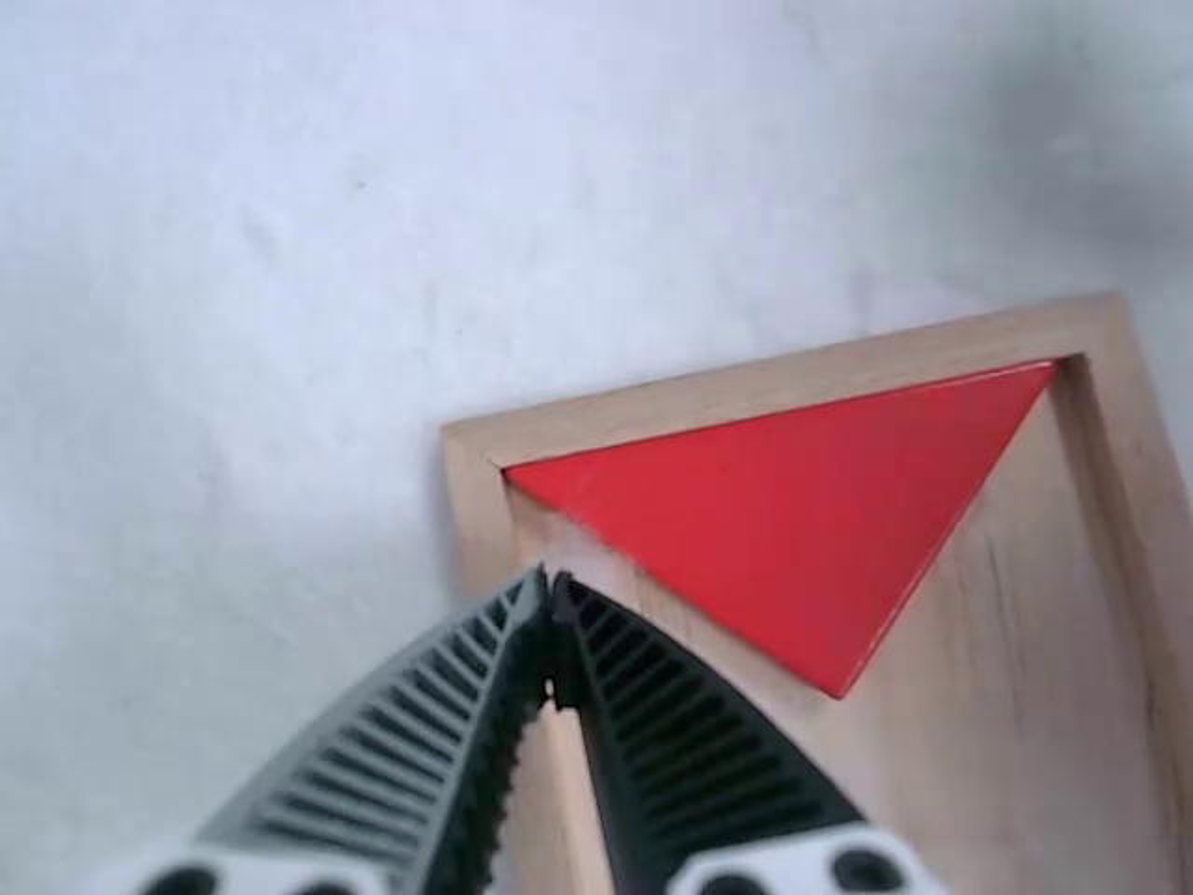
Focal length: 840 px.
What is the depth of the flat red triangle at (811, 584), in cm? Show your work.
True size ~ 4.9 cm
Endpoints: (777, 413), (834, 696)
Size in pixels = sqrt((834 - 777)**2 + (696 - 413)**2) = 289 px
Depth = focal length * true size / size in pixels = 840 * 4.9 / 289 = 14.2 cm
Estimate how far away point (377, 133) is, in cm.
16.5
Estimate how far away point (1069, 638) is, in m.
0.15
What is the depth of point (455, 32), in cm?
16.7
